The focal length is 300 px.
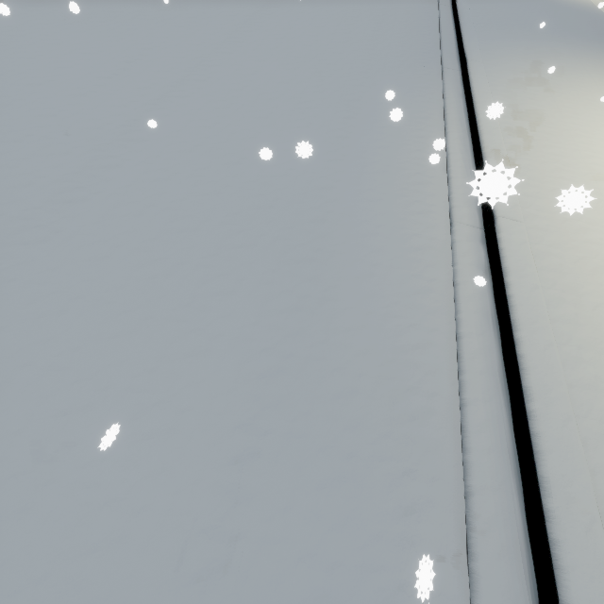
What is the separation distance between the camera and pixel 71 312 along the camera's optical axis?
102 inches

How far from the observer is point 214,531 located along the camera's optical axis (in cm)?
192

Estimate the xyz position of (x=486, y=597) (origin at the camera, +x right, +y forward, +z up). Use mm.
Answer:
(1132, 1853, -1815)

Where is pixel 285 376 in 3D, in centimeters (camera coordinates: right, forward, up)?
(-14, 252, -62)

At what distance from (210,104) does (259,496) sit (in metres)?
5.22

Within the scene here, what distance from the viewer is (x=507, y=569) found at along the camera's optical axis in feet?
6.34

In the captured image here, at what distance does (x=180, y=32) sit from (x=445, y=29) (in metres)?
6.65

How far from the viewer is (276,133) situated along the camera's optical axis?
4426 millimetres

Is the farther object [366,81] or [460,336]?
[366,81]

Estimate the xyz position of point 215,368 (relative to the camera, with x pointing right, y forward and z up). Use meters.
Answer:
(-0.71, 2.48, -0.55)

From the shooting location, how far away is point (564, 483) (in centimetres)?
204

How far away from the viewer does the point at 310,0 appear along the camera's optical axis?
8070 millimetres

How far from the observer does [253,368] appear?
2.52m

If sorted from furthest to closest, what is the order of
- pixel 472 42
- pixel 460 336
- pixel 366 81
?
1. pixel 472 42
2. pixel 366 81
3. pixel 460 336

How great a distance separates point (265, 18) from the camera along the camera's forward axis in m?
6.95

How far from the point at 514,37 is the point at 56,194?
418 inches

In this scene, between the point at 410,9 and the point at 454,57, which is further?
the point at 410,9

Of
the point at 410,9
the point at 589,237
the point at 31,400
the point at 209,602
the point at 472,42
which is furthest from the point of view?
the point at 410,9

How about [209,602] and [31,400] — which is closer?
[209,602]

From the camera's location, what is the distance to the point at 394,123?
5047mm

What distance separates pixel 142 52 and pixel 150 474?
6681 mm

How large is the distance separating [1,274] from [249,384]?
2457 mm

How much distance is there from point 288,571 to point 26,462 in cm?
184
